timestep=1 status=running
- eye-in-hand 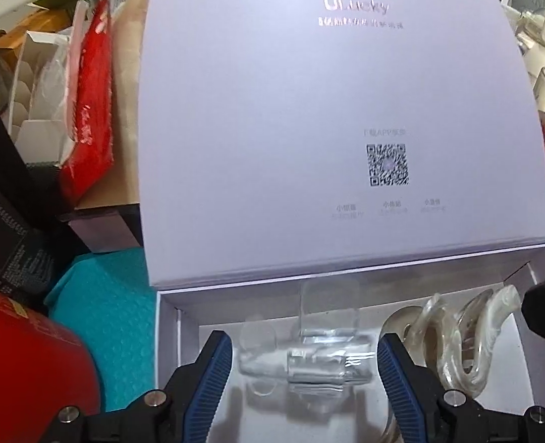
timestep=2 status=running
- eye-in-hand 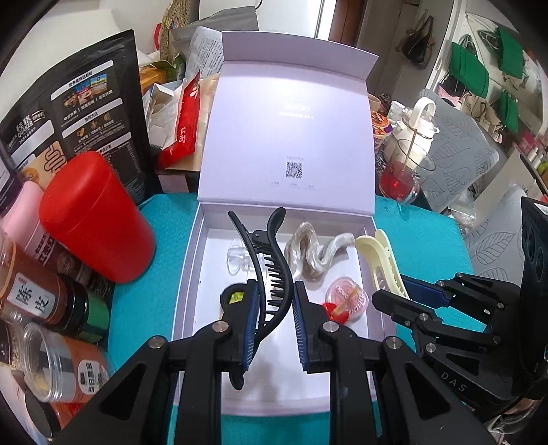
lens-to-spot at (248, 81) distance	23.3 cm
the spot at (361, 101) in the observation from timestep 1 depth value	12.8 cm
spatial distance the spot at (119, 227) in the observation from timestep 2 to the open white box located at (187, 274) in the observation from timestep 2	9.1 cm
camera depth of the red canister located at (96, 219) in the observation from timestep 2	14.5 cm
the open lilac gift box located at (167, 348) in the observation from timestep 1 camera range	12.6 cm
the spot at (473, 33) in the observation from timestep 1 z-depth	12.7 cm
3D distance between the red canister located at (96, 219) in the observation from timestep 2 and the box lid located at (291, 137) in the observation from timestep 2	23.4 cm
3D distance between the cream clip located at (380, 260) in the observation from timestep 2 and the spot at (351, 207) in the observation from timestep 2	11.0 cm
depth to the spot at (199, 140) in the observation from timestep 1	12.9 cm
